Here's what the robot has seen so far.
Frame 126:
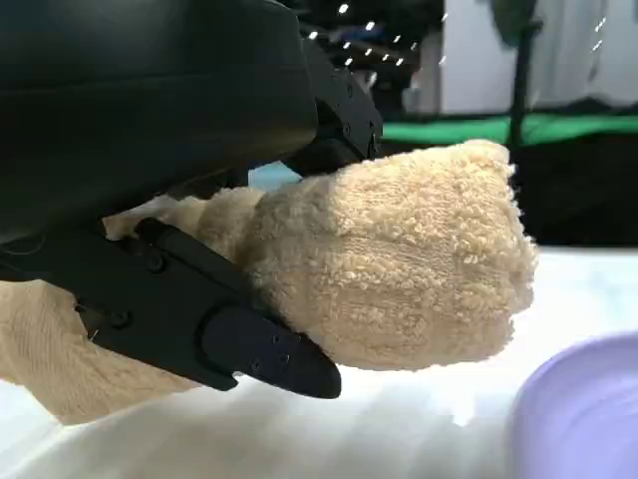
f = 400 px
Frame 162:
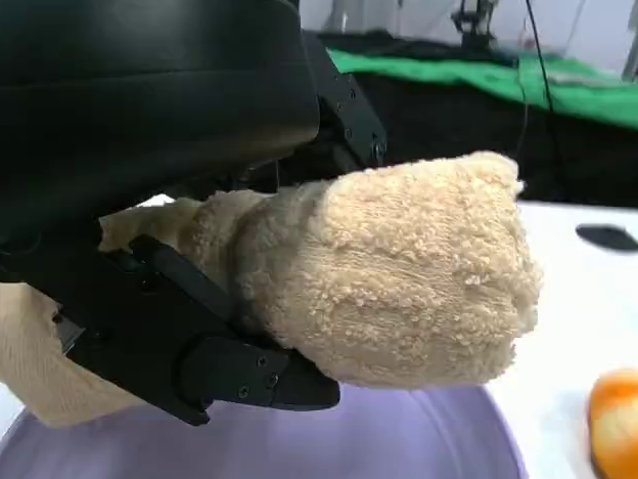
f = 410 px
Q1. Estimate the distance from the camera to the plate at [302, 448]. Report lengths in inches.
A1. 7.0

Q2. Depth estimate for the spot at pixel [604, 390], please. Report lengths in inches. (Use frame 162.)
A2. 7.6

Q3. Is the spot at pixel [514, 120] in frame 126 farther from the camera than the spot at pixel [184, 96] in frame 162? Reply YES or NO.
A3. YES

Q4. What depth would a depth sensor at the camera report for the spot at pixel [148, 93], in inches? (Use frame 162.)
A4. 2.3

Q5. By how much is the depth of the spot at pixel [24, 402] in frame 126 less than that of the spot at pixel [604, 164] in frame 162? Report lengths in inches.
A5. 19.4

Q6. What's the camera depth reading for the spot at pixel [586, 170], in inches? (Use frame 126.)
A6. 25.8

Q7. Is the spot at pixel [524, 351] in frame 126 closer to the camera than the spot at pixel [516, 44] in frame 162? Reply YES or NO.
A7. YES

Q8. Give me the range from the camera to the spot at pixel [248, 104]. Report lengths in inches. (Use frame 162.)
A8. 2.7

